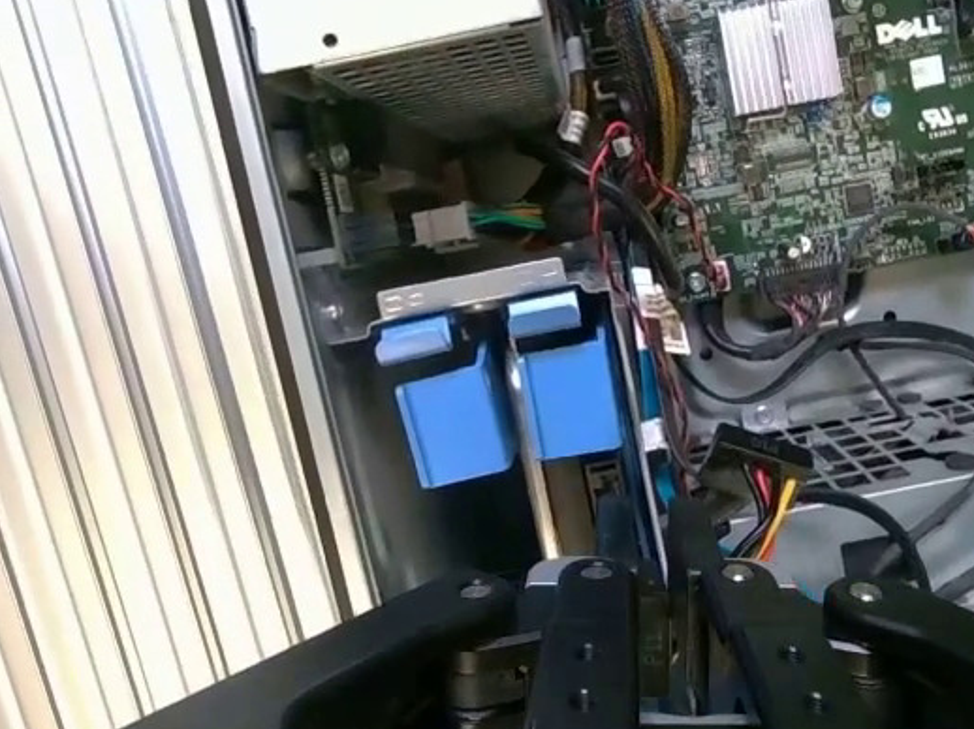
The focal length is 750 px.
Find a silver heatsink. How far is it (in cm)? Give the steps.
Position in the image: (777, 38)
Edge pixels: (726, 60), (836, 41)
Span in the image = sqrt((836 - 726)**2 + (60 - 41)**2) = 112 px
Actual span ~ 4.4 cm
Distance from the camera = focal length * actual span / span in the image = 750 * 4.4 / 112 = 29.5 cm
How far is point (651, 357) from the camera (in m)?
0.257
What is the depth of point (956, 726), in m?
0.092
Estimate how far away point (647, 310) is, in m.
0.260
